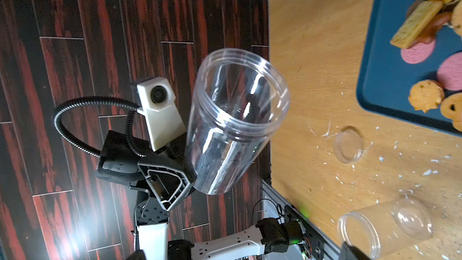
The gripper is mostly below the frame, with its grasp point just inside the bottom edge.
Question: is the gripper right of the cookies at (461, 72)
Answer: No.

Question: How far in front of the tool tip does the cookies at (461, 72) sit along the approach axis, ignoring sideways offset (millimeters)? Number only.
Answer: 199

